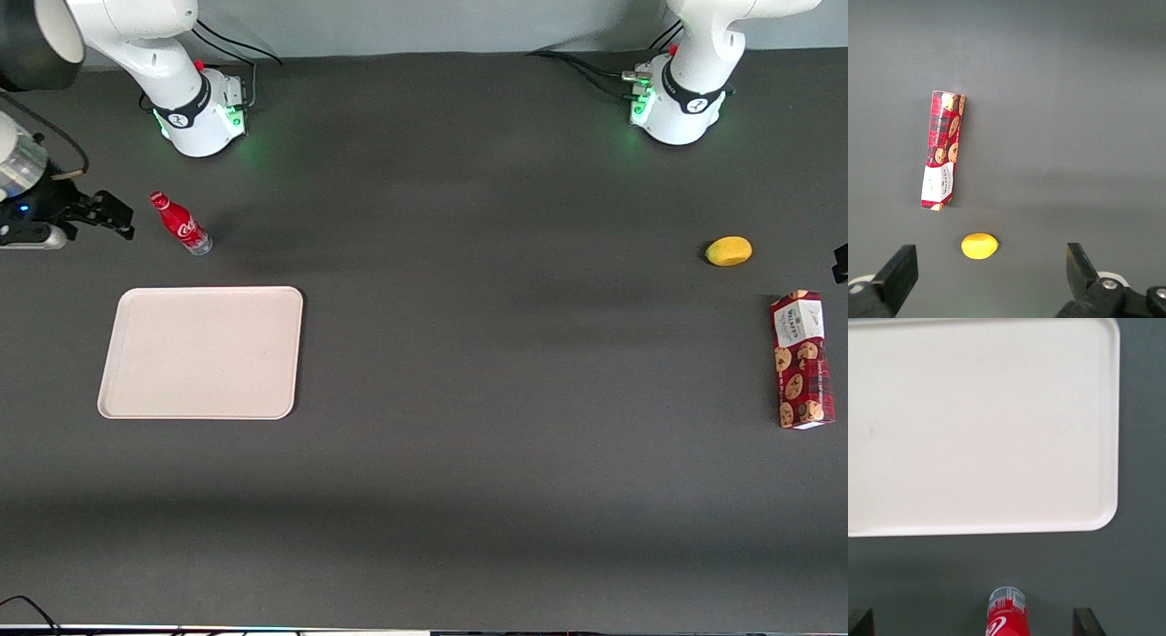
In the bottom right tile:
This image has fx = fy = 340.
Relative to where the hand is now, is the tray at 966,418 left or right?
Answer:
left
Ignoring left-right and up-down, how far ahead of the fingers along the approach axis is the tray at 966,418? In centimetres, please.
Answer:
28.9
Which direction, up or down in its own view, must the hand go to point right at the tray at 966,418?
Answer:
up
